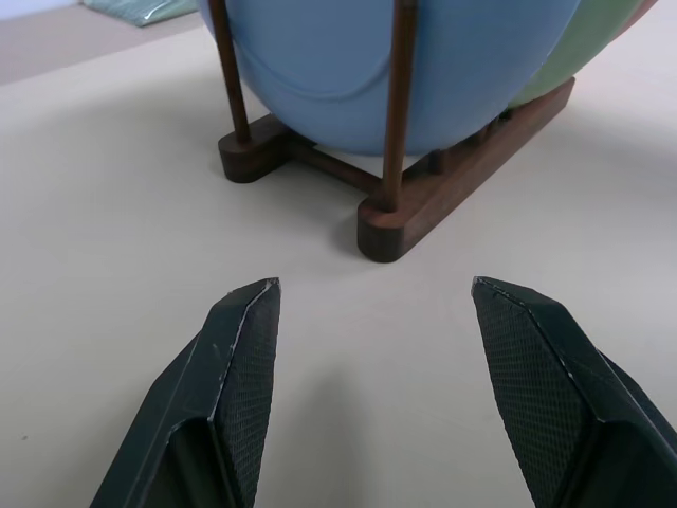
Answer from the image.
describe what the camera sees Two dark textured gripper fingers are spread over a pale surface, with coloured dishes held in a brown wooden rack ahead of them.
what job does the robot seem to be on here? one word Unracking
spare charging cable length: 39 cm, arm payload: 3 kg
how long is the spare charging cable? 39 cm
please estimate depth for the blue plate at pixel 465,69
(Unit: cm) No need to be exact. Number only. 14
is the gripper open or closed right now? The gripper is open.
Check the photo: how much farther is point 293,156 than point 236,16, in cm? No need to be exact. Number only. 5
